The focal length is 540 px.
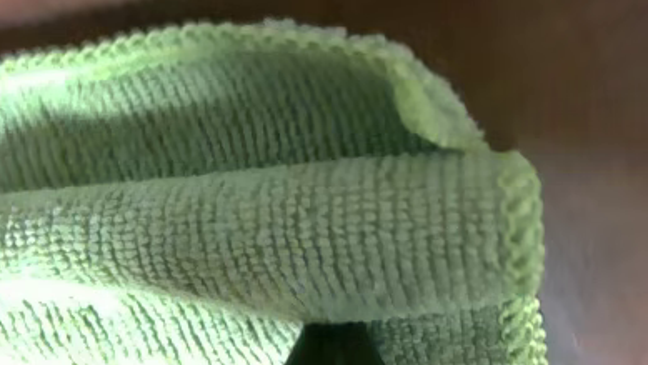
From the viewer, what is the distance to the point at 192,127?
90 millimetres

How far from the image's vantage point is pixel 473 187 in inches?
3.04

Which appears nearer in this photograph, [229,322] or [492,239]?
[492,239]

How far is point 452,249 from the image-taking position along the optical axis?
77 mm

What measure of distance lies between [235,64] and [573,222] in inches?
2.30

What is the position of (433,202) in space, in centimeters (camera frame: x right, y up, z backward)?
(1.6, -0.3, -7.8)

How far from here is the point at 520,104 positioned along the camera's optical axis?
7.9 cm

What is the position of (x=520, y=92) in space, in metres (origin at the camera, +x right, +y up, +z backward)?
(0.029, 0.013, -0.078)

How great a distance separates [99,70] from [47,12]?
11 millimetres

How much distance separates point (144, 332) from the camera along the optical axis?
0.101 m

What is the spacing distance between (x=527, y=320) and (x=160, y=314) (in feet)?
0.208

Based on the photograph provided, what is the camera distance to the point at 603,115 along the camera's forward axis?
0.078 m

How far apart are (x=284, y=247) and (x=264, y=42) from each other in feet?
0.101

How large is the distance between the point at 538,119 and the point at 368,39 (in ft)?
0.091

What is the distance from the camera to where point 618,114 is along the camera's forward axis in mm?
77

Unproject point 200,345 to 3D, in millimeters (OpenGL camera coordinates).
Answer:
(-23, -30, -101)

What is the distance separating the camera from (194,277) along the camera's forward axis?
87 millimetres

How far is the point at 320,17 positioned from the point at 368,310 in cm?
4.5

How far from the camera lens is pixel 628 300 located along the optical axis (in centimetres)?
9.0
